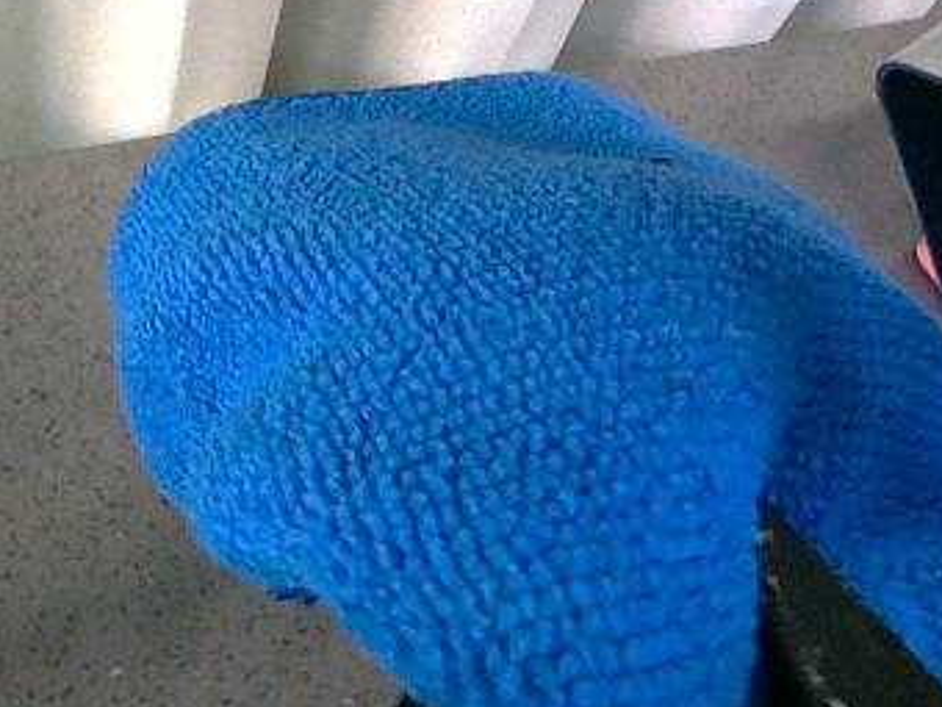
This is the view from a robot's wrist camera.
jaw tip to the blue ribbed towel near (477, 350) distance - 0.031 metres.
